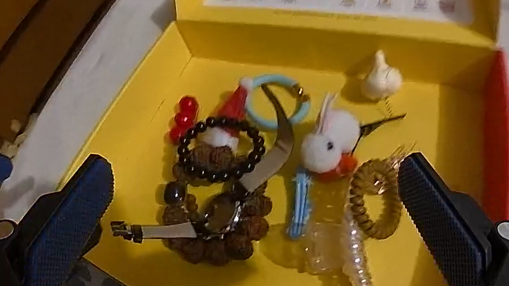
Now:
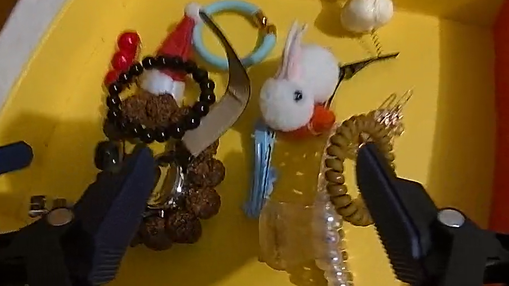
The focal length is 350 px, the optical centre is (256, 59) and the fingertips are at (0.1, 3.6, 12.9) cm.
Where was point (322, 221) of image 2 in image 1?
[348, 240]
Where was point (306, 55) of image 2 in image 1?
[335, 117]
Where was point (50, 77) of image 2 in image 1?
[121, 132]
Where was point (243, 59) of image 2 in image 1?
[289, 120]
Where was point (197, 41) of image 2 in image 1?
[249, 107]
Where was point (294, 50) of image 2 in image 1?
[327, 113]
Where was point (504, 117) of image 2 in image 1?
[489, 159]
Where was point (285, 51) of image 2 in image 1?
[321, 114]
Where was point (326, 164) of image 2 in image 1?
[350, 200]
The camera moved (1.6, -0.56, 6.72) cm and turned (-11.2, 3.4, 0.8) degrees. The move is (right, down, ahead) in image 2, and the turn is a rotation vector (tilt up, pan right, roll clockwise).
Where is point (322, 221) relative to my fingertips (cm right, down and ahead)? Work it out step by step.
Match in image 1: (348, 240)
Lens distortion: too large to triangulate
Estimated depth ≈ 14.2 cm
Right of the camera ≈ 3.0 cm
Down from the camera ≈ 7.2 cm
From the fingertips = (right, down, depth) − fingertips = (3.0, 7.2, 14.2) − (0.1, 3.6, 12.9) = (2.9, 3.6, 1.3) cm
Between the fingers? no
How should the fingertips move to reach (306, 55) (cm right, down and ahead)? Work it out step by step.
Match in image 1: (335, 117)
Lens distortion: small
With the camera's turn undone = (335, 117) rotated by (11.2, -3.4, -0.8) degrees = (313, 47)
Parallax in y = 47 − 55 = -8 px, too small to triangulate
Estimated depth ≈ 18.2 cm
Right of the camera = (x − centre x) × depth / focal length = (306 − 256) × 18.2 / 350 = 2.6 cm
Down from the camera = (y − centre y) × depth / focal length = (55 − 59) × 18.2 / 350 = -0.2 cm
From the fingertips = (right, down, depth) − fingertips = (2.6, -0.2, 18.2) − (0.1, 3.6, 12.9) = (2.5, -3.8, 5.3) cm
Between the fingers? no
